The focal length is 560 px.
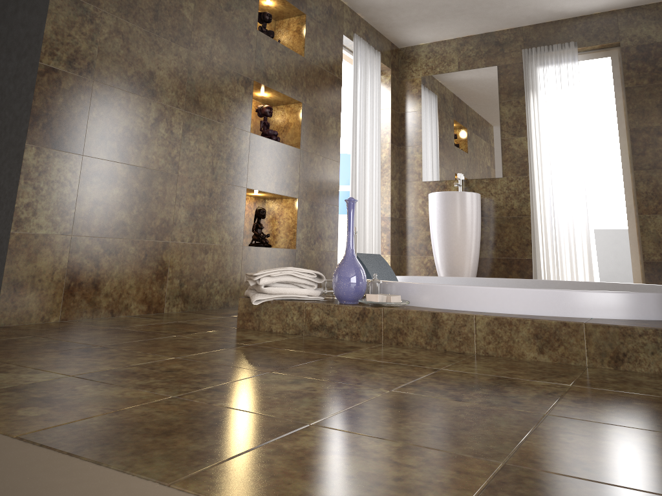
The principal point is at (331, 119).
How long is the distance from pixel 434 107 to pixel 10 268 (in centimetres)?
413

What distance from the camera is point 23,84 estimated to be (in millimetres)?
2416

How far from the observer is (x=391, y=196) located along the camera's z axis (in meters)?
5.38

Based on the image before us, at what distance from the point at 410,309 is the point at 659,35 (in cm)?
391

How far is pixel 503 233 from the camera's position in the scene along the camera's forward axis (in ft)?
16.3

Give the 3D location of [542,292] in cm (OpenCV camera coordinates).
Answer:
(72, 59, 189)

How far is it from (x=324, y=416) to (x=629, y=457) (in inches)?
19.8

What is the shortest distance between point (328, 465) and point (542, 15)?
4908 millimetres

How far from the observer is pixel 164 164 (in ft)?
9.66

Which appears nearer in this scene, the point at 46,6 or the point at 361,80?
the point at 46,6

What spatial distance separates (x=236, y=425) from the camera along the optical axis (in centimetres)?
96

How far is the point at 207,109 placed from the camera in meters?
3.27

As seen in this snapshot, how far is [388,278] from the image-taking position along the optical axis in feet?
10.3

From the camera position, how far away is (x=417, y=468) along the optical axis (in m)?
0.78

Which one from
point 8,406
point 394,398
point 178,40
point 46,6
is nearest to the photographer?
point 8,406

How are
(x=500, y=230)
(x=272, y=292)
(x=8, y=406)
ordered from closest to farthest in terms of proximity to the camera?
(x=8, y=406) < (x=272, y=292) < (x=500, y=230)

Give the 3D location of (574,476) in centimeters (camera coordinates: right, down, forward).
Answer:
(34, 49, 77)

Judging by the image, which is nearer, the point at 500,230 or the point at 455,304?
the point at 455,304

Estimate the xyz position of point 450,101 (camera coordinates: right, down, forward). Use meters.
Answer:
(1.18, -0.18, 5.49)

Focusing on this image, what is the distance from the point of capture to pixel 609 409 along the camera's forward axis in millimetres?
1151

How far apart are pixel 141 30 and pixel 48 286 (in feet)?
4.29

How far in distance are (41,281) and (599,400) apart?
2.09 m

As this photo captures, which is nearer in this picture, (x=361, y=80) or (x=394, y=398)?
(x=394, y=398)
